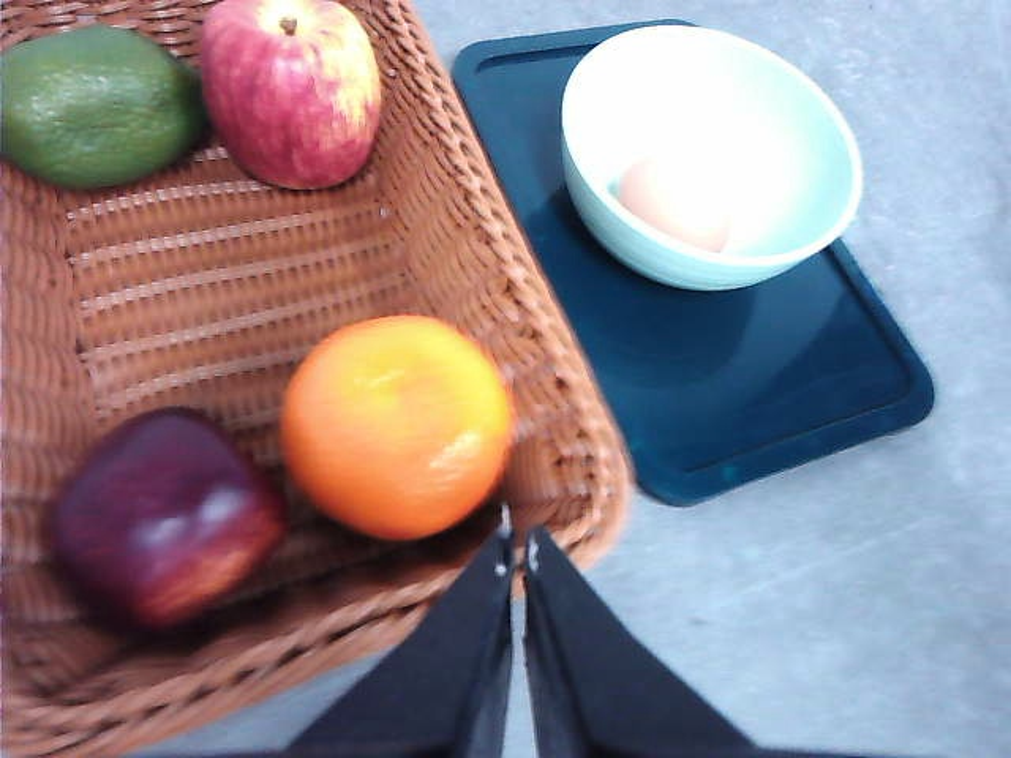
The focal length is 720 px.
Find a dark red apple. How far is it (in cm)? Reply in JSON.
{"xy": [166, 517], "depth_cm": 20.2}
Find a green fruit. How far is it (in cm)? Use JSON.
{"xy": [103, 109], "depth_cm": 27.3}
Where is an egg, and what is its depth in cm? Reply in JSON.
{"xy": [680, 193], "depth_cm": 37.3}
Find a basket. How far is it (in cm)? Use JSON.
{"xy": [180, 288], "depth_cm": 29.6}
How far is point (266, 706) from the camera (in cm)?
23.8
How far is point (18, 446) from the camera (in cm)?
22.5
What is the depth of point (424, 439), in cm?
22.1
